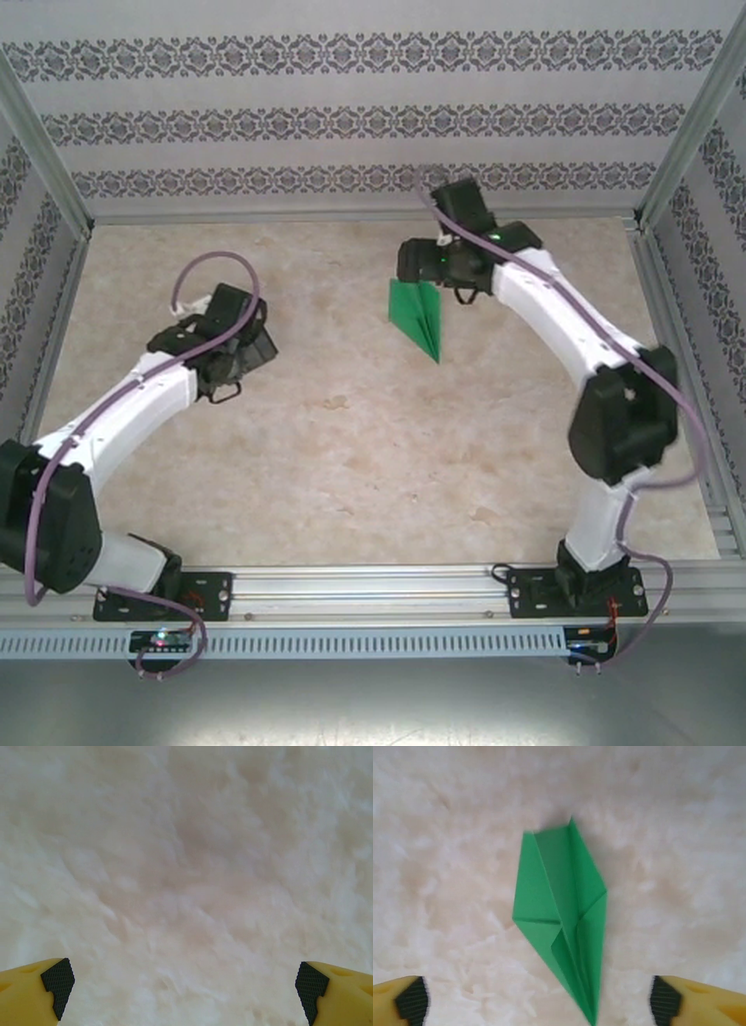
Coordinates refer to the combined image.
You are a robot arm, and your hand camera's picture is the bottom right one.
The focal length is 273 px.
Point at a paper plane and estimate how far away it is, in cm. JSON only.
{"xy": [562, 918], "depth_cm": 24.9}
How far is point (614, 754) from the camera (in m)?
0.30
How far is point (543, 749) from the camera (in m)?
0.32
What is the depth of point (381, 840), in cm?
33.9
